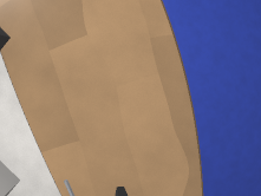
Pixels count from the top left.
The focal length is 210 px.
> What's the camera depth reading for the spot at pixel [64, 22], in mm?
146 millimeters
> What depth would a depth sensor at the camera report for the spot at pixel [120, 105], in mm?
153 millimeters
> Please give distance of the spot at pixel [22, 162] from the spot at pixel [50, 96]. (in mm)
65 millimeters
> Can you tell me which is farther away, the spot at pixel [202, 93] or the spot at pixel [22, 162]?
The spot at pixel [202, 93]
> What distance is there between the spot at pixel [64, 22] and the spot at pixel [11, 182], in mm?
141 millimeters
